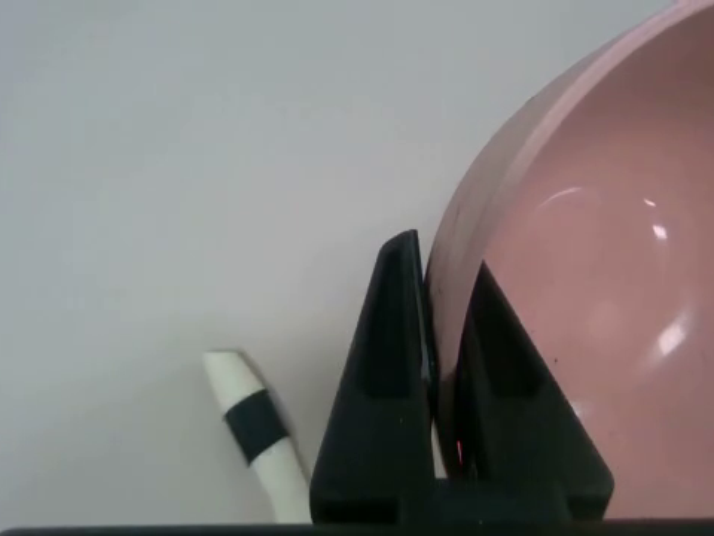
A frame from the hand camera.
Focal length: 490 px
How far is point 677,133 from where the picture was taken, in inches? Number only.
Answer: 4.7
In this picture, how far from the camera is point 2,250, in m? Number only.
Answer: 0.270
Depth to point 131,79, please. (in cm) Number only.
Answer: 35.3
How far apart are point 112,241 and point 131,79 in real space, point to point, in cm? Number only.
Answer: 14.0
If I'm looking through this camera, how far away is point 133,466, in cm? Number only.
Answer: 21.9
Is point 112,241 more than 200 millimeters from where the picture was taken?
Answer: Yep
